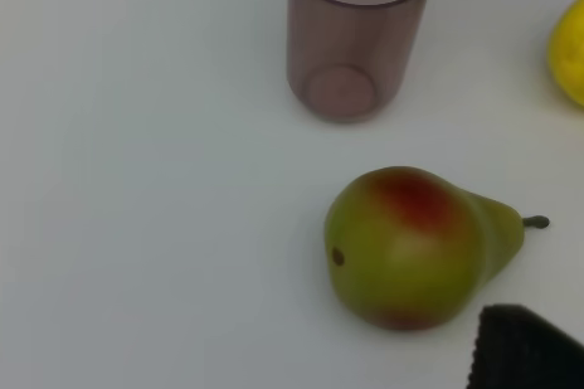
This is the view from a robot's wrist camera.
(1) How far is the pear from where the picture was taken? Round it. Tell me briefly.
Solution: About 11 in.
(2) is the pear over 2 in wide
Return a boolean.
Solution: true
